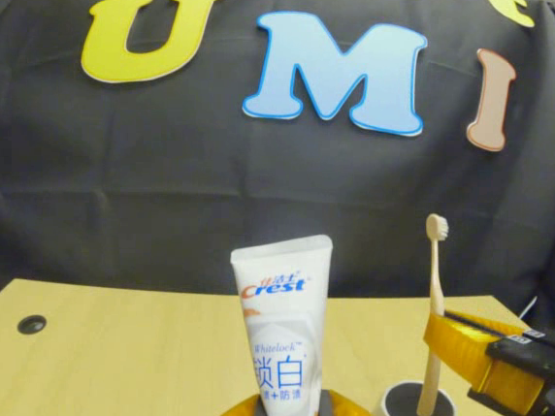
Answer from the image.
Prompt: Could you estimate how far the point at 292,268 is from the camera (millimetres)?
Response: The camera is 101mm from the point at 292,268.

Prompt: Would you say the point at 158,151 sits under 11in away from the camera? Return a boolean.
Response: False

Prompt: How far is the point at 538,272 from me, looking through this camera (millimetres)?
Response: About 821mm from the camera.

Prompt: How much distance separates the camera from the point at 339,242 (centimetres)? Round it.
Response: Around 75cm.

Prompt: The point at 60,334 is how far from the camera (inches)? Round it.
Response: Around 16in.

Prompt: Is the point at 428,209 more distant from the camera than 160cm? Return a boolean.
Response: False

